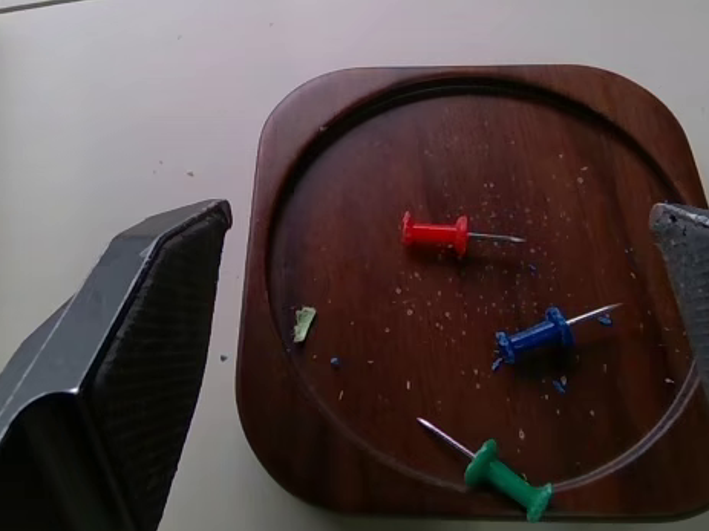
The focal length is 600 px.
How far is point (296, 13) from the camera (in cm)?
19.0
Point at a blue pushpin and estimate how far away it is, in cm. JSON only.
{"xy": [552, 332], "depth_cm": 13.6}
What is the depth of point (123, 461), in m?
0.063
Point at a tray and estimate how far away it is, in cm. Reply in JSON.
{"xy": [555, 156], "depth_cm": 15.9}
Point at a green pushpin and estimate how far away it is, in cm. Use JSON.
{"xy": [487, 470], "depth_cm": 11.9}
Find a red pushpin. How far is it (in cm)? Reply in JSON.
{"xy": [429, 234], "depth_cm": 14.6}
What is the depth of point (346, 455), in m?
0.120
